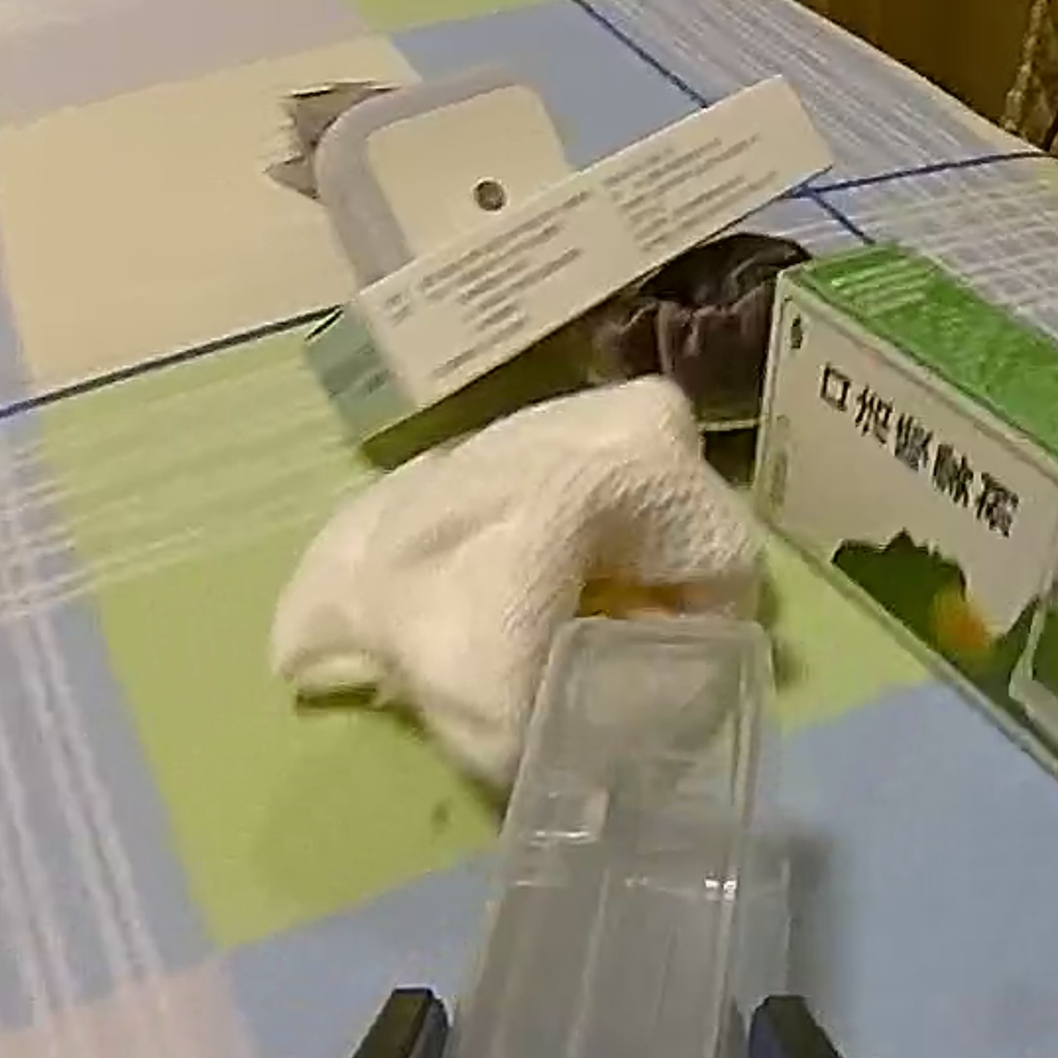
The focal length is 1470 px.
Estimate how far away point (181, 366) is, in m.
0.35
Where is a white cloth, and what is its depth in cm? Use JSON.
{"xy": [429, 598], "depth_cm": 24.0}
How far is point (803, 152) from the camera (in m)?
0.33
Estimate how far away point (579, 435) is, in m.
0.24
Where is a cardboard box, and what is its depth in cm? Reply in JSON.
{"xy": [942, 455], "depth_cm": 24.9}
